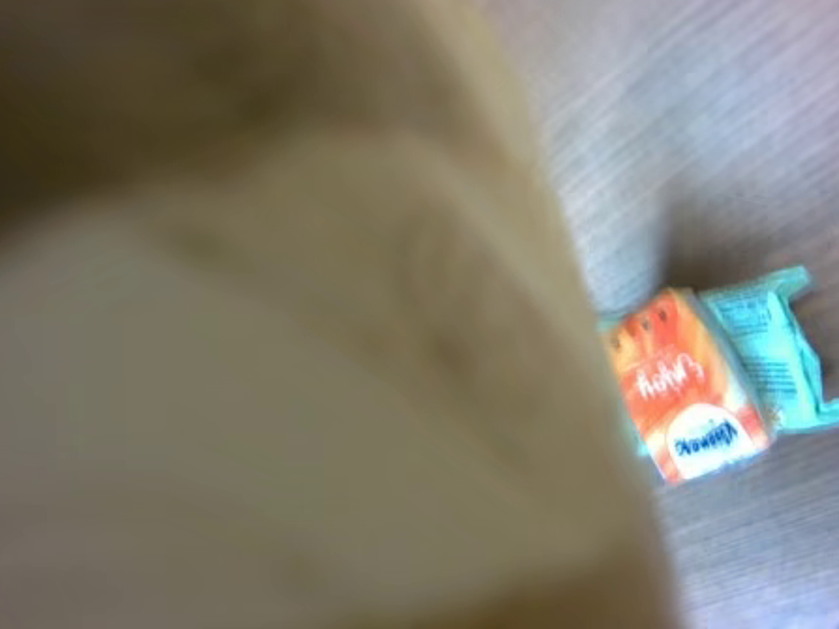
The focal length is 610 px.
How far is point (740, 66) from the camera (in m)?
0.293
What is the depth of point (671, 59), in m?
0.310
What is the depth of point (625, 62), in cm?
32.3
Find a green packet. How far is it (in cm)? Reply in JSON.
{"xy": [747, 306], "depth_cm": 27.2}
